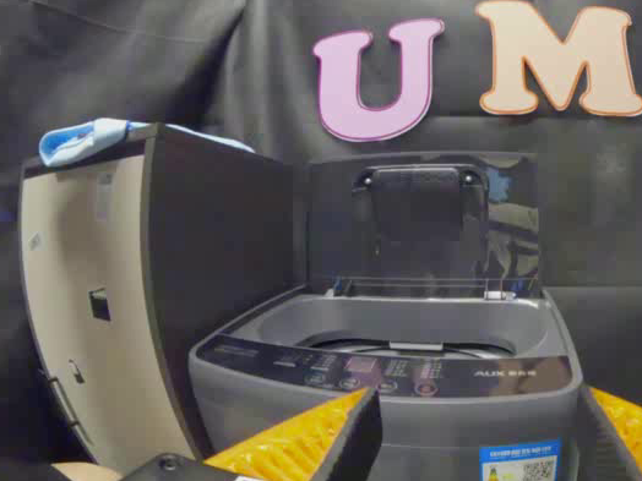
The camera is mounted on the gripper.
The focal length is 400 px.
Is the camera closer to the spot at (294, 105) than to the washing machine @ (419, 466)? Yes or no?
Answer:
No.
